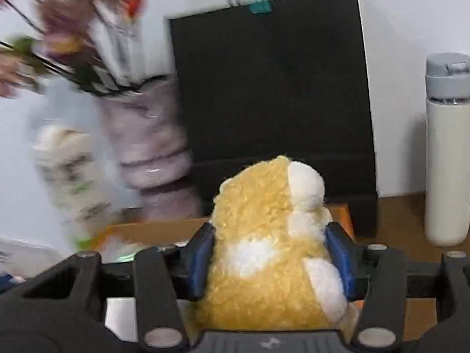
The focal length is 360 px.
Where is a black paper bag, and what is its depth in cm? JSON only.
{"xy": [275, 95], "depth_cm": 44.0}
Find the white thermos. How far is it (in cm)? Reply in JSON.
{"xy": [449, 153], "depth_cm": 38.1}
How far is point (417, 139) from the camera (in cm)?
53.1
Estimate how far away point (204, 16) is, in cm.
43.1
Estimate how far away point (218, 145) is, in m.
0.480
